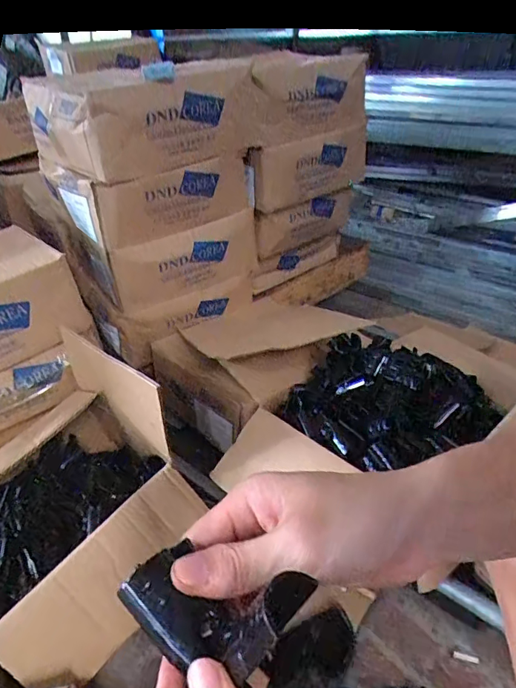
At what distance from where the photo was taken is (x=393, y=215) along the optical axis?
90.79 inches

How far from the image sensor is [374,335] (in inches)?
49.27

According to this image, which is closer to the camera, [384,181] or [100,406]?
[100,406]

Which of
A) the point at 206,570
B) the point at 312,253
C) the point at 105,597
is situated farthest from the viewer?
the point at 312,253

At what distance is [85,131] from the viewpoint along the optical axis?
0.752 m

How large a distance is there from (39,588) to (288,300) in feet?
2.834

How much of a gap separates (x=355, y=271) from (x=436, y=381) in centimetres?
83.6

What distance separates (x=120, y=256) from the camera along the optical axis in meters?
0.871

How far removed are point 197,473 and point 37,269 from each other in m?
0.471

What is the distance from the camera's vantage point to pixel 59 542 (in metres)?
0.734

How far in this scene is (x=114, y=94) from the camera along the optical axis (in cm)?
72.8

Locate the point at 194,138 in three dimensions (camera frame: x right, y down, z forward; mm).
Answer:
(-116, -372, 877)

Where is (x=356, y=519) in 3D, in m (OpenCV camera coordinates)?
(0.047, 0.084, 0.230)

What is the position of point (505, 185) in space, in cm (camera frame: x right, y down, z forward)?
(100.4, -64.5, 196.4)

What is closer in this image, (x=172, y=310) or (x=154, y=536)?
(x=154, y=536)

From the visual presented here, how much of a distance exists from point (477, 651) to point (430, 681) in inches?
3.10

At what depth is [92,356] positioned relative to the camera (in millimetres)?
757

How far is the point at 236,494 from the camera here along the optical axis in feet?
0.841

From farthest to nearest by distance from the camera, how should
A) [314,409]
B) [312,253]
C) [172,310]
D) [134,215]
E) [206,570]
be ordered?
[312,253] → [172,310] → [134,215] → [314,409] → [206,570]

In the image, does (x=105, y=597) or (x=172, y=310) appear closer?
(x=105, y=597)

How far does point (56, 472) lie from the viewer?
79.2 cm

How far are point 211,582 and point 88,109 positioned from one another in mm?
733

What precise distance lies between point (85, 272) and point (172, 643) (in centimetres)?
98.6
